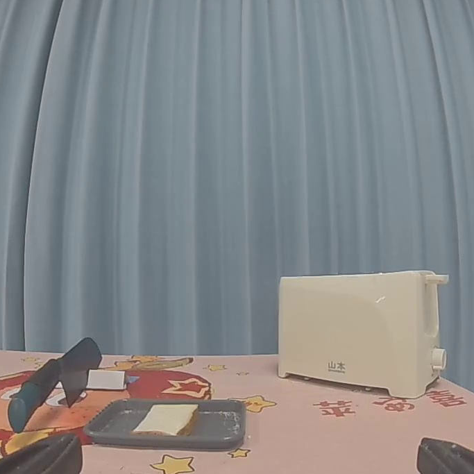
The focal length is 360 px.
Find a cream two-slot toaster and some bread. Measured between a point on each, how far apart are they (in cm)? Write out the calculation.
Cream two-slot toaster: at (366, 329), depth ≈ 45.7 cm
Bread: at (171, 418), depth ≈ 34.8 cm
Gap across the image ≈ 24.0 cm
Depth gap = 45.7 − 34.8 = 10.9 cm
Total distance = √(gap across the image² + depth gap²) = √(24.0² + 10.9²) = 26.4 cm
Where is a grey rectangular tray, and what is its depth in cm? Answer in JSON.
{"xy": [222, 418], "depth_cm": 37.3}
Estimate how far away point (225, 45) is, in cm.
127.6
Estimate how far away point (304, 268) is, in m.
1.212
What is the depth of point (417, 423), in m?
0.344
